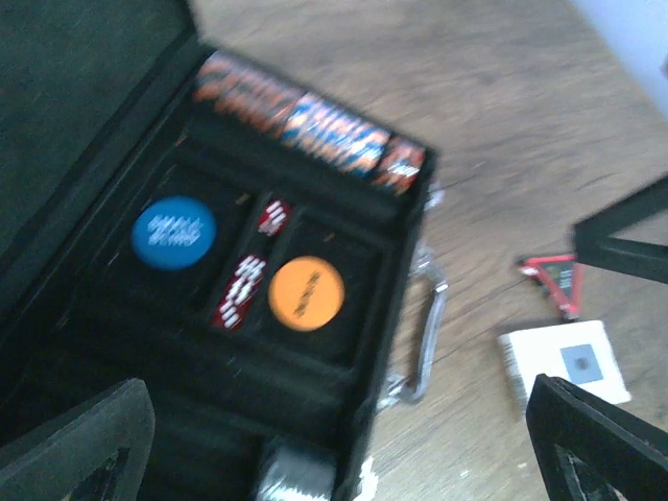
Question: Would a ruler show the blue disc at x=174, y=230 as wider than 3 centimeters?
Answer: Yes

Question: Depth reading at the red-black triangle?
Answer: About 35.9 centimeters

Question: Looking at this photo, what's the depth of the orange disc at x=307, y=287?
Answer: About 28.1 centimeters

